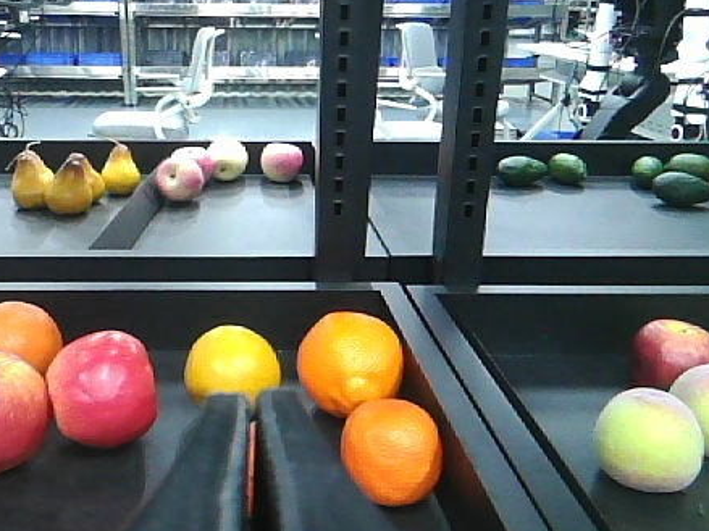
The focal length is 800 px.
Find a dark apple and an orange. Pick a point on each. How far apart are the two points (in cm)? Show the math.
Dark apple: at (667, 347), depth: about 73.7 cm
Orange: at (391, 454), depth: about 55.7 cm
Offset across the image: about 28.4 cm
Depth offset = 73.7 - 55.7 = 18.0 cm
Straight-line distance = sqrt(offset across the image^2 + depth offset^2) = sqrt(28.4^2 + 18.0^2) = 33.6 cm
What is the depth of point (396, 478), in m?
0.556
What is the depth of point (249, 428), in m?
0.103
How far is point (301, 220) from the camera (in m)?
1.297
